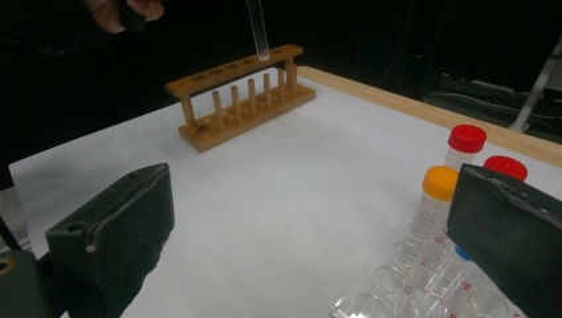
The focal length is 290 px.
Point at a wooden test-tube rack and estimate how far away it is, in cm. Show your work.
Position in the image: (207, 130)
Endpoints: (231, 62), (252, 127)
Apparent span = √((252 − 231)² + (127 − 62)²) = 68 px
Real span ≈ 10.6 cm
Distance from the camera = focal length × real span / apparent span = 290 × 10.6 / 68 = 45.2 cm
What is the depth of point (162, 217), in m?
0.08
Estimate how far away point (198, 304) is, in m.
0.24
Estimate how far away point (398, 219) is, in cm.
29.8
